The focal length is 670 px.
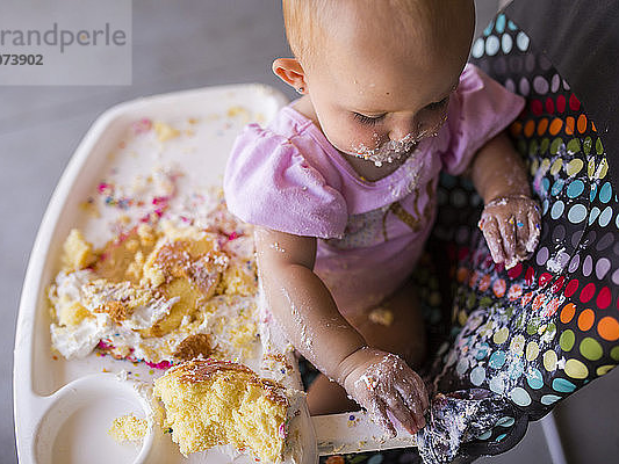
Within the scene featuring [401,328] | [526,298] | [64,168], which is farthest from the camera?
[64,168]

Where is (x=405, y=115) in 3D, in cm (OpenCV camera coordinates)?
(8, -9, 54)

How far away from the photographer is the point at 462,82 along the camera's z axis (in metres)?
0.71

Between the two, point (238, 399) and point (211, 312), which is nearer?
point (238, 399)

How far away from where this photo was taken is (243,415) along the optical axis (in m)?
0.53

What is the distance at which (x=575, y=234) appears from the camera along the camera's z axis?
0.56 m

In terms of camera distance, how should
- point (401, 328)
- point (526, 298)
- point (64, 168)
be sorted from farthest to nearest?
point (64, 168) → point (401, 328) → point (526, 298)

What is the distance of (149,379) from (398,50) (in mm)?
376

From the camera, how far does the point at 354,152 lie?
59 centimetres

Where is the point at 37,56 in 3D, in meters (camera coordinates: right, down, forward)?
(-0.60, -0.39, 1.47)

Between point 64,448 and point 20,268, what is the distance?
72 centimetres

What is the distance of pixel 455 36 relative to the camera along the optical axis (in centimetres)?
50

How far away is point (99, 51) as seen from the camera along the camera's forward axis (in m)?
1.49

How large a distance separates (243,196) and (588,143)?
12.3 inches

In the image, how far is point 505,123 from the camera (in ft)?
2.29

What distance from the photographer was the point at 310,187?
625 mm

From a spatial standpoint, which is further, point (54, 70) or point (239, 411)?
point (54, 70)

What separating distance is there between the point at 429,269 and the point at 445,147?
19 centimetres

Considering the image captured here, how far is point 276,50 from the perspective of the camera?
1.48 meters

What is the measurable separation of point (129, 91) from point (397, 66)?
3.53 feet

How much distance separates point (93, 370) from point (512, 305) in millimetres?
405

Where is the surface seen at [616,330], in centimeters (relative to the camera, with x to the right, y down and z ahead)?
(20, 7, 44)

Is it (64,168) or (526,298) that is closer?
(526,298)
